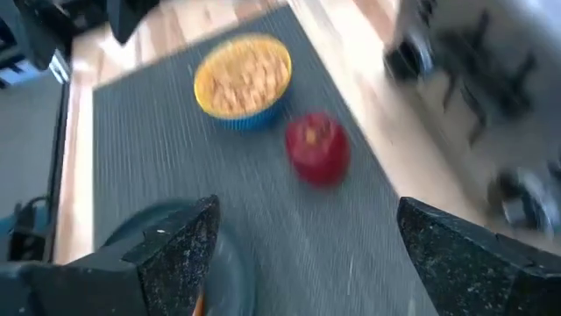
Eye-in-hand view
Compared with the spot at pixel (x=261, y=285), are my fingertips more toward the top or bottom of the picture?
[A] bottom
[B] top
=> [B] top
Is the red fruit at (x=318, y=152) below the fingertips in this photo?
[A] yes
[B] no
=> [B] no
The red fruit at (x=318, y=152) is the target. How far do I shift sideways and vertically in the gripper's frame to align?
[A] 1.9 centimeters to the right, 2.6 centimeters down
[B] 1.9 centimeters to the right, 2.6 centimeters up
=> [A] 1.9 centimeters to the right, 2.6 centimeters down
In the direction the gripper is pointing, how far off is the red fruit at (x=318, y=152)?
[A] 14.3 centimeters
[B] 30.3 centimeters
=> [A] 14.3 centimeters
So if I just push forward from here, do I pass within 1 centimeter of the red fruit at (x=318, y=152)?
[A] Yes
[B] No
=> [B] No
